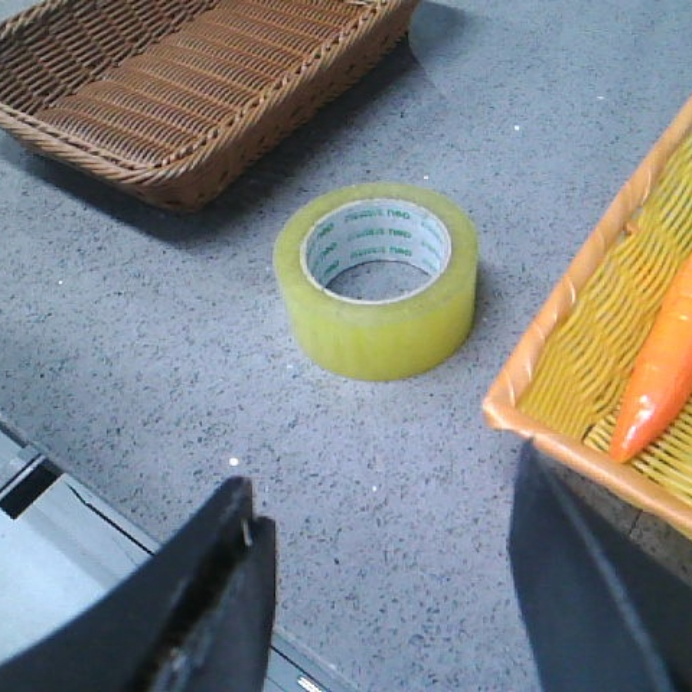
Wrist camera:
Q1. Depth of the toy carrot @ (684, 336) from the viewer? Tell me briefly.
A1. Maybe 34.2 cm.

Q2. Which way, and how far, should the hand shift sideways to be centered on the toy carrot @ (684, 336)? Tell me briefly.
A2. Roughly 14.4 cm right for the toy carrot @ (684, 336).

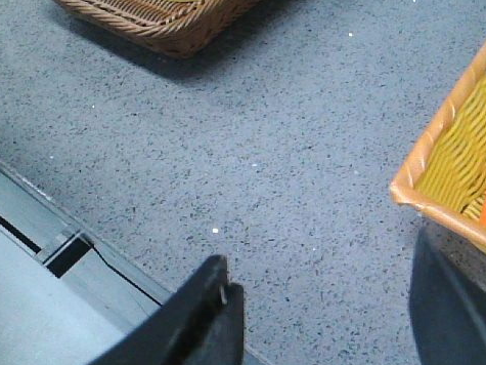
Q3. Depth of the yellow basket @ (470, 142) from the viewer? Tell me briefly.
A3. Maybe 34.3 cm.

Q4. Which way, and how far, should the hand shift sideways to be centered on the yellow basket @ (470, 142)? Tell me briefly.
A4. Roughly 10.2 cm right for the yellow basket @ (470, 142).

